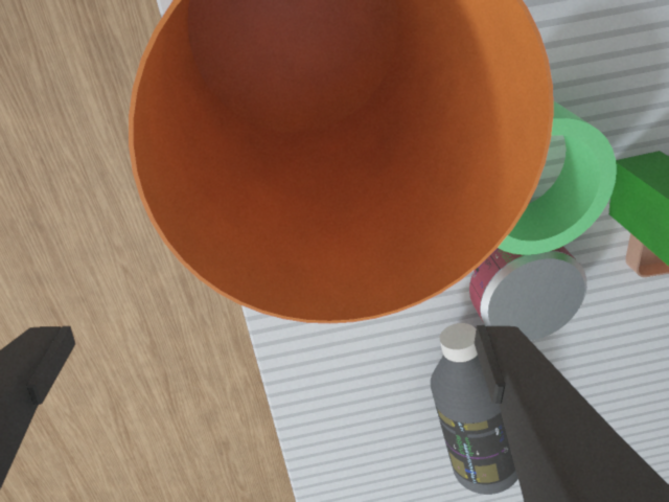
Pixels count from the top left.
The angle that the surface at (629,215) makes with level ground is 90°.
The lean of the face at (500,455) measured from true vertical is 77°.
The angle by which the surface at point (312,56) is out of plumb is 90°.
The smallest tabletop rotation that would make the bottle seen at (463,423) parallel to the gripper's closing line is 74°.
